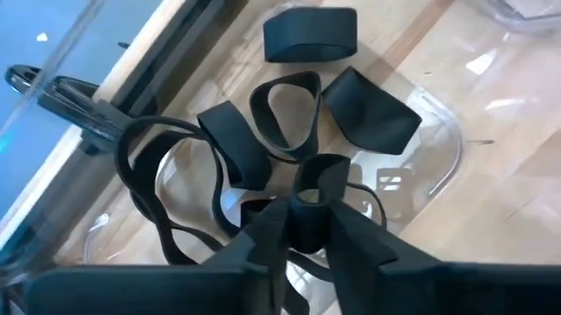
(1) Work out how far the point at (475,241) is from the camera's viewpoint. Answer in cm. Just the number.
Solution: 15.9
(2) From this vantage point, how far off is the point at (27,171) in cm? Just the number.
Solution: 19.5
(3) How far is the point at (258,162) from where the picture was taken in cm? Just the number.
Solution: 14.0
